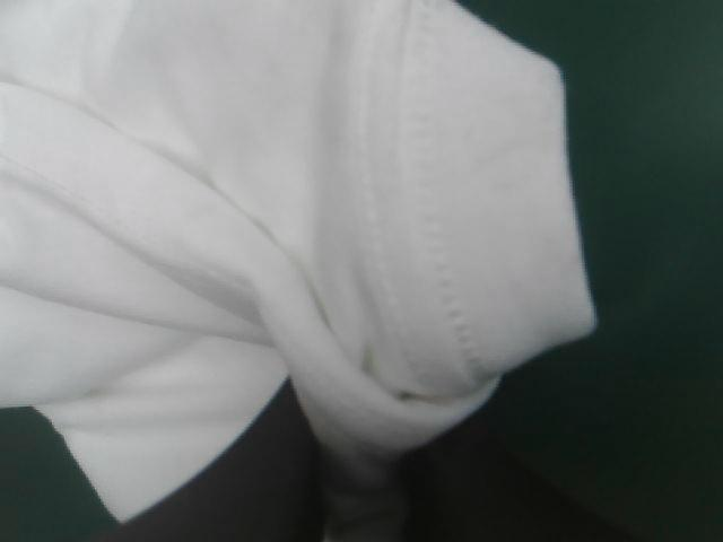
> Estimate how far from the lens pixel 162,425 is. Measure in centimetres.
Looking through the camera, pixel 162,425 is about 13.4 cm away.
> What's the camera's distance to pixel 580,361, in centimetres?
In camera coordinates, pixel 580,361 has a depth of 10.5 cm.
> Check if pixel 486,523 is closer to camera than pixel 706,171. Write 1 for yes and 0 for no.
1
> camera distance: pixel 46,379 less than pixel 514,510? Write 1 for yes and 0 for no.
0
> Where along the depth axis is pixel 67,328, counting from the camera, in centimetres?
Pixel 67,328 lies at roughly 12.9 cm from the camera.
